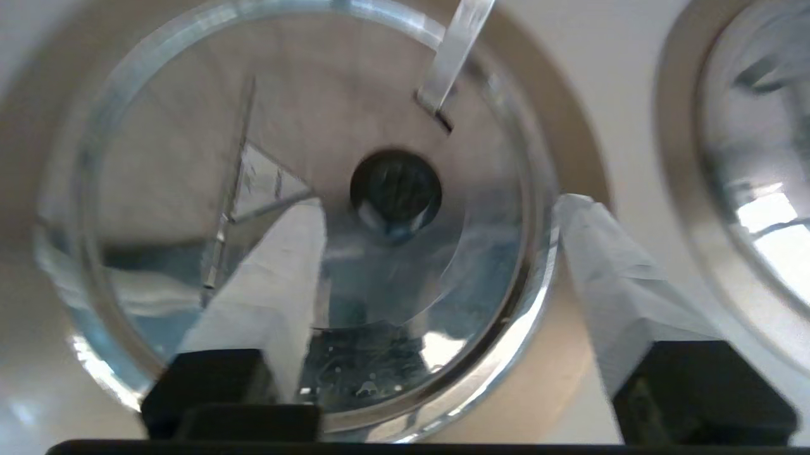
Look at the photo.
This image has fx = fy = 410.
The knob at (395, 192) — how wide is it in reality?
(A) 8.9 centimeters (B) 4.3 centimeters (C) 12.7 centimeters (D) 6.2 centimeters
(B) 4.3 centimeters
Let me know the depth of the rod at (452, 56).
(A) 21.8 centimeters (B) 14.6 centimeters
(A) 21.8 centimeters
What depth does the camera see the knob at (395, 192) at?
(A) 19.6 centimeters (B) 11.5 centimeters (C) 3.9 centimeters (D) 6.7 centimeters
(A) 19.6 centimeters
